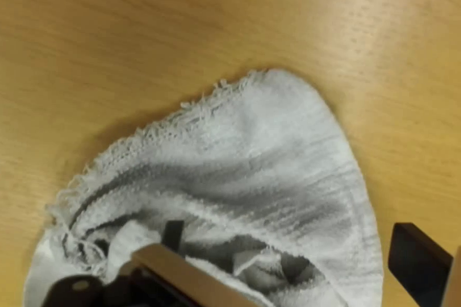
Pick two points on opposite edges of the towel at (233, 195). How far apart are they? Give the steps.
True span ~ 16.6 cm
Opposite edges: (57, 198), (366, 193)
Span in pixels = sqrt((366 - 57)**2 + (198 - 193)**2) = 309 px
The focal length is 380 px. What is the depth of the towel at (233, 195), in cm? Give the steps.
Depth = focal length * true span / span in pixels = 380 * 16.6 / 309 = 20.4 cm
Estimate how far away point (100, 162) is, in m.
0.20
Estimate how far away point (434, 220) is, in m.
0.24
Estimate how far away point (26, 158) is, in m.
0.22
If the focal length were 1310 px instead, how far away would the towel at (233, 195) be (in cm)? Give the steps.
Depth = focal length * true span / span in pixels = 1310 * 16.6 / 309 = 70.4 cm
